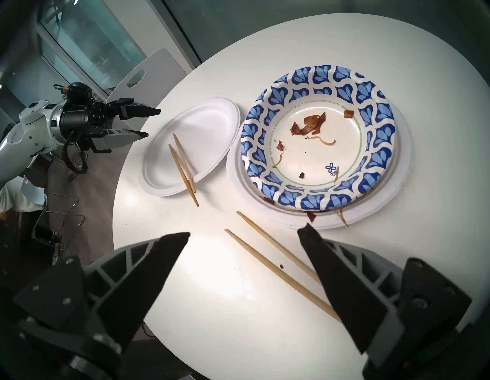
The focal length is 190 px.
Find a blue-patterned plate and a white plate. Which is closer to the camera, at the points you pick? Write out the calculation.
Blue-patterned plate: pixel (312, 90), depth ≈ 23.8 cm
White plate: pixel (206, 128), depth ≈ 40.2 cm
Comparison: 23.8 < 40.2
Closer to the camera: blue-patterned plate
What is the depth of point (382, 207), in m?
0.195
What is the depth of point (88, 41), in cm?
229.5
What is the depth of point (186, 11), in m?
0.851
